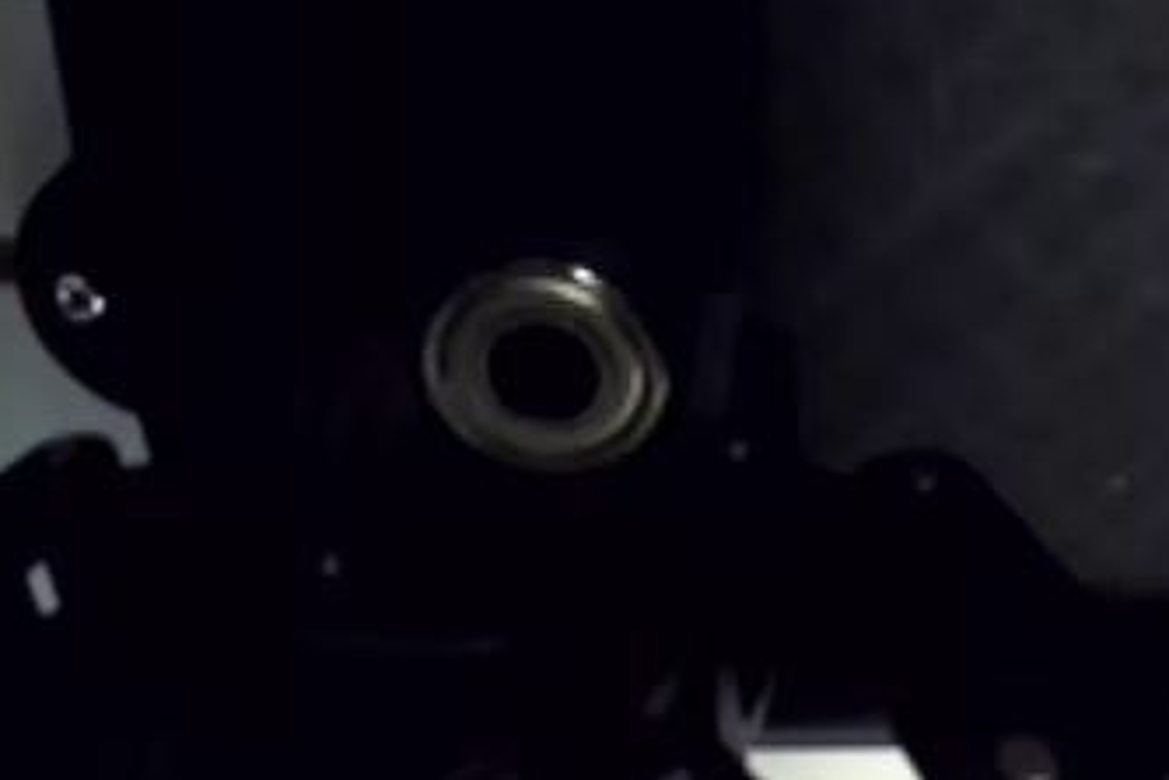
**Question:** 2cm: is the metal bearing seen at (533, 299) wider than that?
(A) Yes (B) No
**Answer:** (A) Yes

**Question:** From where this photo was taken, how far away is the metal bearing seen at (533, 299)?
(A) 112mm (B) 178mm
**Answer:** (B) 178mm

